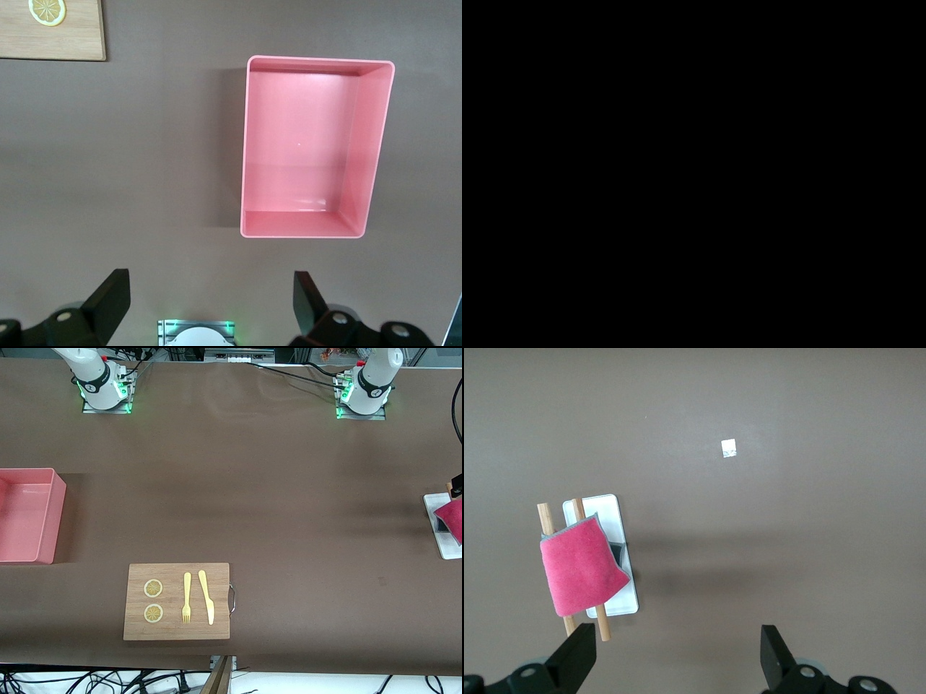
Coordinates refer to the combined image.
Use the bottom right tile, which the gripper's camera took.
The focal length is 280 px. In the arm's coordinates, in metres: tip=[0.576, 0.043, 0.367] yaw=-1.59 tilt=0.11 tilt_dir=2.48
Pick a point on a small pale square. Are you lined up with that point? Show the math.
Small pale square: at (729, 448)
Spot straight below the gripper: (704, 522)
Offset right in the picture ≈ 0.047 m
Offset up in the picture ≈ 0.136 m
Picture right, in the arm's axes = (cos(yaw), sin(yaw)) = (cos(-1.59), sin(-1.59)) = (-0.019, -1.000)
Picture up, in the arm's axes = (-sin(yaw), cos(yaw)) = (1.000, -0.019)
Move = offset right * picture right + offset up * picture up = 0.047 * (-0.019, -1.000) + 0.136 * (1.000, -0.019) = (0.135, -0.050) m
New position = tip + move = (0.576, 0.043) + (0.135, -0.050) = (0.711, -0.007) m
Length of the move = sqrt(0.135^2 + (-0.050)^2) = 0.144 m
Lined up (within 0.02 m)? 0.144 >= 0.02, so no
